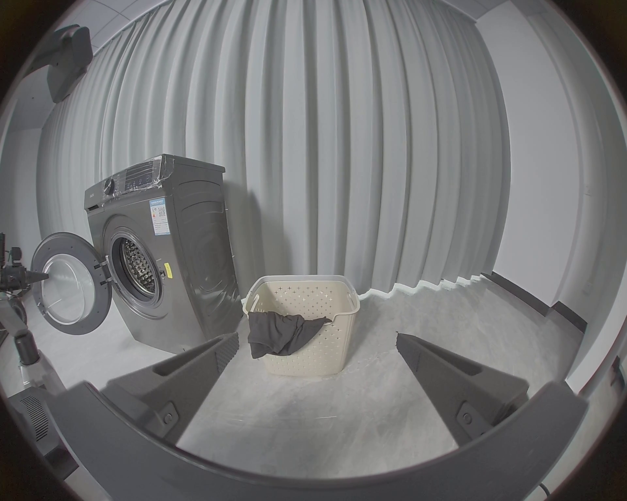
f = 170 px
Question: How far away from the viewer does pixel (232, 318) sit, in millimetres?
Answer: 800

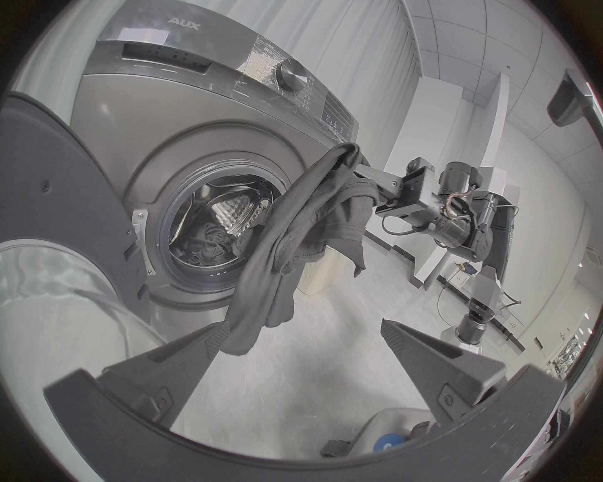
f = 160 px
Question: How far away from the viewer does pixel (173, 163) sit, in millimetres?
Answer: 187

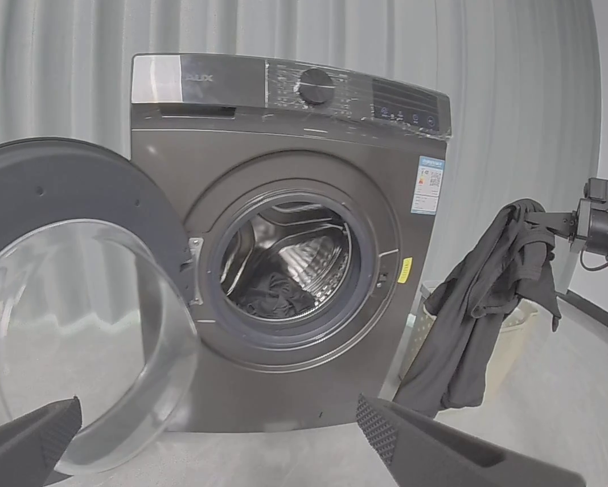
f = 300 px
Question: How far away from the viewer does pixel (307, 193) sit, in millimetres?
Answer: 530

